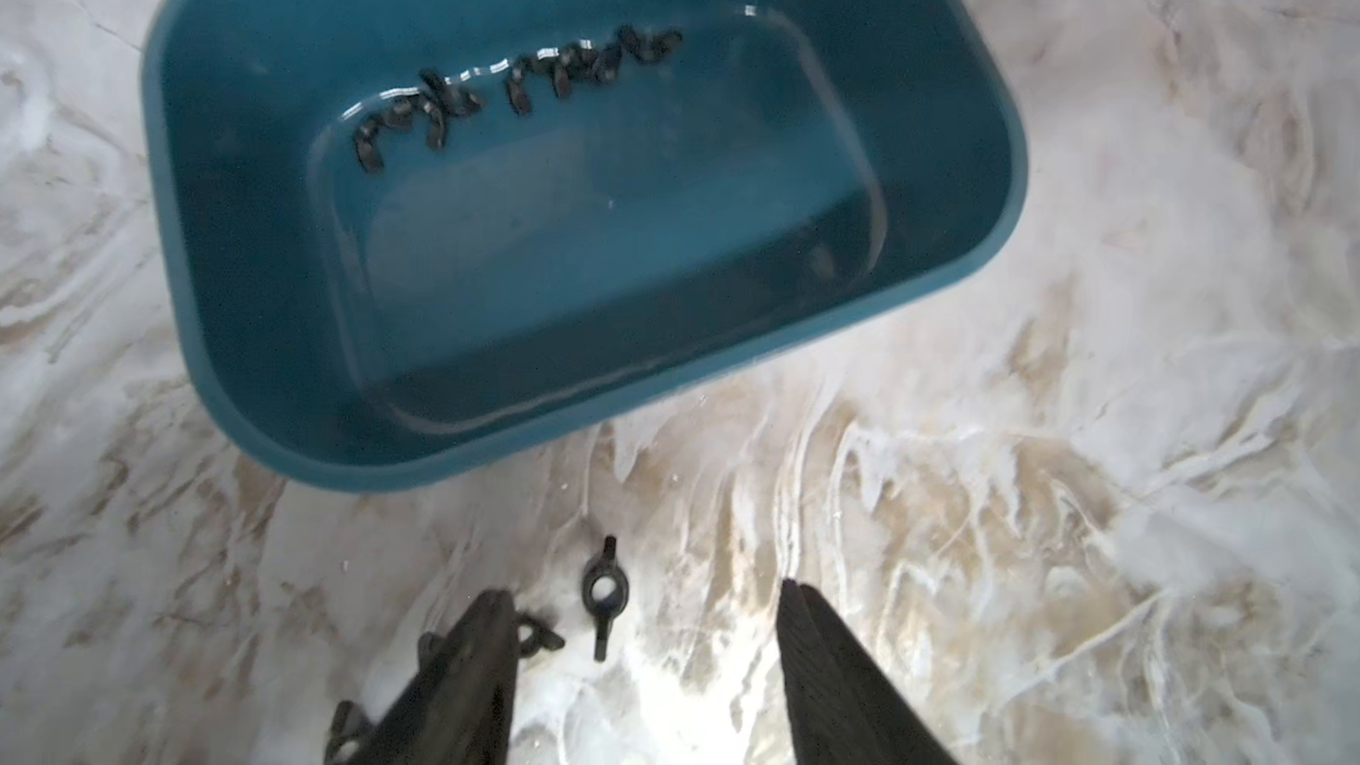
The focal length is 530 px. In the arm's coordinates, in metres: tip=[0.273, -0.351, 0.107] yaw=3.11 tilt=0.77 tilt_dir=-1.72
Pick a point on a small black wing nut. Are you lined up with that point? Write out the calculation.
Small black wing nut: at (597, 595)
Where the gripper would land, going straight down: (619, 555)
Error right in the image: about -0.008 m
Error up in the image: about -0.011 m
Image right, in the arm's axes = (cos(yaw), sin(yaw)) = (cos(3.11), sin(3.11)) = (-1.000, 0.032)
Image up, in the arm's axes = (-sin(yaw), cos(yaw)) = (-0.032, -1.000)
Move = error right * image right + error up * image up = -0.008 * (-1.000, 0.032) + (-0.011) * (-0.032, -1.000) = (0.008, 0.011) m
Target = tip + move = (0.273, -0.351) + (0.008, 0.011) = (0.281, -0.340) m
Length of the move = sqrt(0.008^2 + 0.011^2) = 0.014 m
Lined up (within 0.02 m)? 0.014 < 0.02, so yes
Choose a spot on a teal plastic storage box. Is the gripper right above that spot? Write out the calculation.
Teal plastic storage box: at (921, 72)
Where the gripper would land, going straight down: (619, 555)
Error right in the image: about 0.099 m
Error up in the image: about 0.150 m
Image right, in the arm's axes = (cos(yaw), sin(yaw)) = (cos(3.11), sin(3.11)) = (-1.000, 0.032)
Image up, in the arm's axes = (-sin(yaw), cos(yaw)) = (-0.032, -1.000)
Move = error right * image right + error up * image up = 0.099 * (-1.000, 0.032) + 0.150 * (-0.032, -1.000) = (-0.104, -0.147) m
Target = tip + move = (0.273, -0.351) + (-0.104, -0.147) = (0.169, -0.498) m
Length of the move = sqrt((-0.104)^2 + (-0.147)^2) = 0.180 m
Lined up (within 0.02 m)? 0.180 >= 0.02, so no
